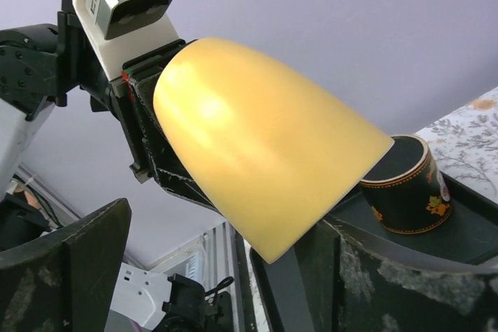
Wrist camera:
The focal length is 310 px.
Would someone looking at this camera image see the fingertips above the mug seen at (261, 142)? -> No.
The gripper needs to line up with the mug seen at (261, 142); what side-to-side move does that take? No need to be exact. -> Should be 2 centimeters to the right.
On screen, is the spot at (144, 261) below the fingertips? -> Yes.
